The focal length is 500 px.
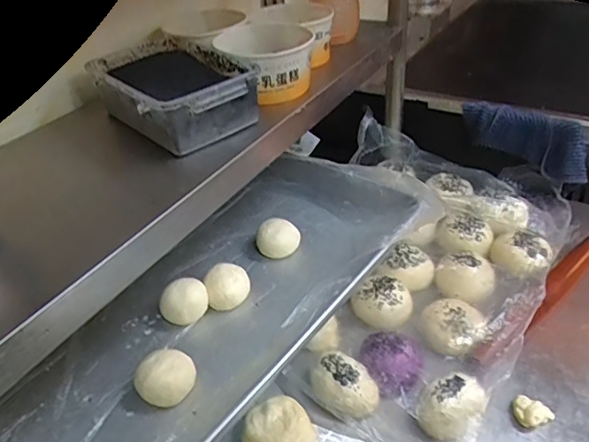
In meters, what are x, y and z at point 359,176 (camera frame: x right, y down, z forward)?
(0.092, -0.063, 0.704)

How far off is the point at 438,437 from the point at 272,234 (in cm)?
30.7

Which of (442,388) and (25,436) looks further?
(442,388)

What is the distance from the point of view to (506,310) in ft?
2.152

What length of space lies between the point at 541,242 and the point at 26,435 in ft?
2.382

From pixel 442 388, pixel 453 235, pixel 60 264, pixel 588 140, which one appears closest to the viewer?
pixel 60 264

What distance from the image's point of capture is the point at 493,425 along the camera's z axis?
1.953 ft

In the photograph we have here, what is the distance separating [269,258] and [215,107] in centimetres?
20.3

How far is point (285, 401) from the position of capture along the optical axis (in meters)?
0.600

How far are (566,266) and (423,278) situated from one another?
0.707 ft

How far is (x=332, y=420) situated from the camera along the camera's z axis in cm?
59.6

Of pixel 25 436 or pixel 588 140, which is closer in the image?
pixel 25 436

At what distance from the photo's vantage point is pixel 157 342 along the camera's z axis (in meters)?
0.547

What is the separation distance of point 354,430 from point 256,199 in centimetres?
35.6

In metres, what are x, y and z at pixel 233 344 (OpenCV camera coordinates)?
(-0.067, 0.134, 0.540)

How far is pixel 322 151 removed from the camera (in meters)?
1.190

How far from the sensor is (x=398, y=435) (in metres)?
0.577

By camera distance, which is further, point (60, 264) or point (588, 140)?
point (588, 140)

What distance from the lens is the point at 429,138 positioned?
104.8 centimetres

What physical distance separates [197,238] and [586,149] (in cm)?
71.8

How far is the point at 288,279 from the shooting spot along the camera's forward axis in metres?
0.608

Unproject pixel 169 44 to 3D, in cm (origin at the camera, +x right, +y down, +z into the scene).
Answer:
(-17.7, -24.9, 70.1)

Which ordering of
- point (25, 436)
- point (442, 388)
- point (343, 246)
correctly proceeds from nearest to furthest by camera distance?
point (25, 436), point (442, 388), point (343, 246)
